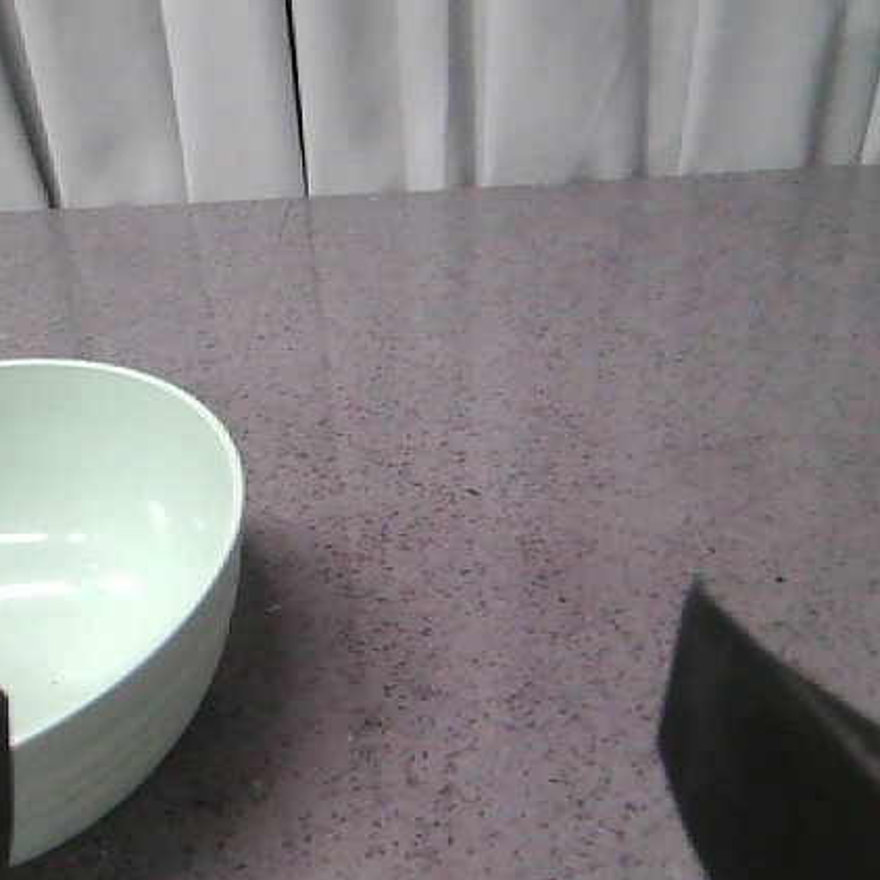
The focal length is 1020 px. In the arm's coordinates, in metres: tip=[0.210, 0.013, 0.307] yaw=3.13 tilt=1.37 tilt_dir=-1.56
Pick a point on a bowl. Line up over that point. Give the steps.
Bowl: pixel (30, 511)
Spot straight below the gripper: below the picture
Gap right in the picture ≈ -0.135 m
Gap up in the picture ≈ 0.251 m
Picture right, in the arm's axes = (cos(yaw), sin(yaw)) = (cos(3.13), sin(3.13)) = (-1.000, 0.012)
Picture up, in the arm's axes = (-sin(yaw), cos(yaw)) = (-0.012, -1.000)
Move = gap right · picture right + gap up · picture up = -0.135 · (-1.000, 0.012) + 0.251 · (-0.012, -1.000) = (0.132, -0.253) m
Target = tip + move = (0.210, 0.013) + (0.132, -0.253) = (0.342, -0.240) m
Distance to move = √(0.132² + (-0.253)²) = 0.285 m
Lined up before the move (within 0.02 m)? 0.285 ≥ 0.02, so no
